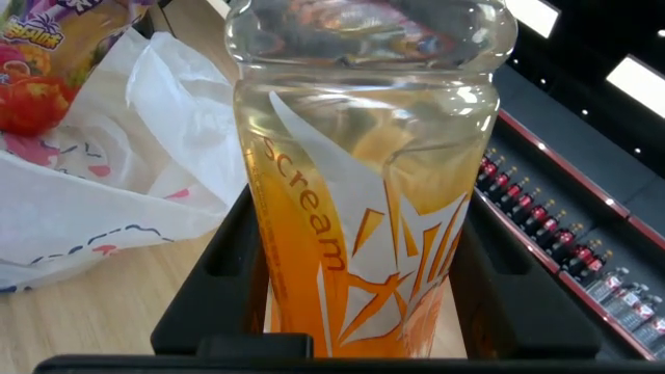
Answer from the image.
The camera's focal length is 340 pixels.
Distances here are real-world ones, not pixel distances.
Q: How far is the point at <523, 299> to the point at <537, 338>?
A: About 0.4 inches.
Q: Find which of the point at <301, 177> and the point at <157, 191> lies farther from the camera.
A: The point at <157, 191>.
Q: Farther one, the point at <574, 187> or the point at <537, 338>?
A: The point at <574, 187>.
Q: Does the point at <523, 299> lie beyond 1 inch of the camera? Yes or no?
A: Yes.
